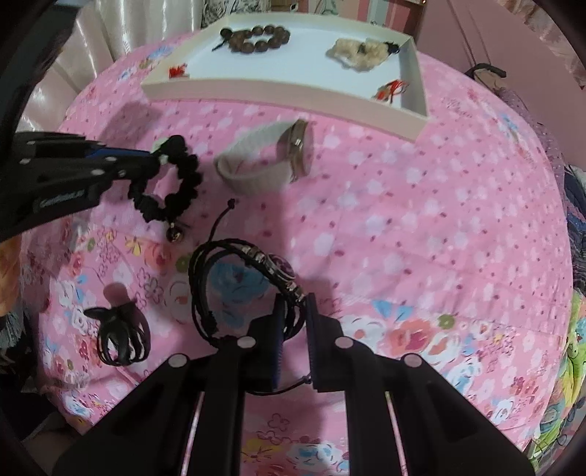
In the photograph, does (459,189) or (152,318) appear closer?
(152,318)

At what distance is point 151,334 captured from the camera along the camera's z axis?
0.138 metres

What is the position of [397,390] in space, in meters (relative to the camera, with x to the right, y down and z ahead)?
(0.034, 0.049, 0.056)

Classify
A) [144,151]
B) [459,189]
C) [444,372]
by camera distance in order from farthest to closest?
[459,189] → [144,151] → [444,372]

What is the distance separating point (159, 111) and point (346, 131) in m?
0.224

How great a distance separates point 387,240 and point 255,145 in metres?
0.130

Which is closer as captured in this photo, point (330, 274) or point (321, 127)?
point (330, 274)

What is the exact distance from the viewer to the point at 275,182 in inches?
6.14

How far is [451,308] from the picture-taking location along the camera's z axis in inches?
5.45

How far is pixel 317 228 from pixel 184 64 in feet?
1.067

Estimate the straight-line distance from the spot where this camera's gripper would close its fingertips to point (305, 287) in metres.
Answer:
0.021

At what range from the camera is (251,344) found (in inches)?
2.85

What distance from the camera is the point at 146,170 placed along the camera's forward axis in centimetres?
13.7

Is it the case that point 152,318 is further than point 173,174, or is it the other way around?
point 173,174

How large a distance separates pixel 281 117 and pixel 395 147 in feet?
0.364

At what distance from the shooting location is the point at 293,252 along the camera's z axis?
15.6 centimetres

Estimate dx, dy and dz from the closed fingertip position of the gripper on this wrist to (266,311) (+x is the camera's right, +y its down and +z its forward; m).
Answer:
(-0.019, 0.010, 0.015)

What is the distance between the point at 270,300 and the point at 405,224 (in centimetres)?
11.5

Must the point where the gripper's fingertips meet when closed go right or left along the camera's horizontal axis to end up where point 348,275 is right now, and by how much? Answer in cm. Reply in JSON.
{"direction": "right", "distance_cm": 3.7}

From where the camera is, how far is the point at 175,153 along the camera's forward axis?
5.62 inches

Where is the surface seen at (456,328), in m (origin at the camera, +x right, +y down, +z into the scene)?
(0.129, 0.070, 0.133)

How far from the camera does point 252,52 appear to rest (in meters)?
0.234

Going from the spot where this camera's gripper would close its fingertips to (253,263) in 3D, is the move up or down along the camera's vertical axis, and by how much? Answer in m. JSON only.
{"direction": "up", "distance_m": 0.024}

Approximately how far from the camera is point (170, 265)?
154 mm

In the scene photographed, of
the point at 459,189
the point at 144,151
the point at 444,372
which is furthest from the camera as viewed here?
the point at 459,189

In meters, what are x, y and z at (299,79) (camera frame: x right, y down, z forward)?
(0.007, -0.185, 0.211)

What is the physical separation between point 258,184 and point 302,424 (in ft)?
0.569
